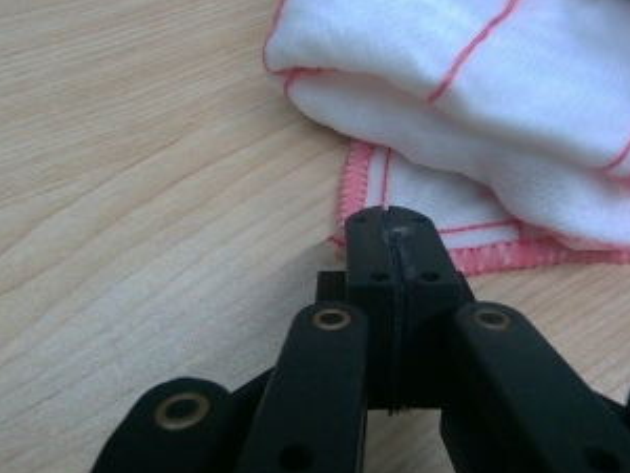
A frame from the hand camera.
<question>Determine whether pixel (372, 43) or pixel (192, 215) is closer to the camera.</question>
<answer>pixel (372, 43)</answer>
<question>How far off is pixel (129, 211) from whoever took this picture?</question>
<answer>roughly 12.7 centimeters</answer>
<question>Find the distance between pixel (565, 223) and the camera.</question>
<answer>roughly 9.8 centimeters</answer>
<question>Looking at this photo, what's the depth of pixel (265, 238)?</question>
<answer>roughly 12.0 centimeters</answer>
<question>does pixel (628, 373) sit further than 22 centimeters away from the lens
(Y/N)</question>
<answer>N</answer>
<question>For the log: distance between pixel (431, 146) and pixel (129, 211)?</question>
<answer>roughly 8.2 centimeters</answer>
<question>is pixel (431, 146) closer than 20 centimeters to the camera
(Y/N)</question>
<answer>Y</answer>
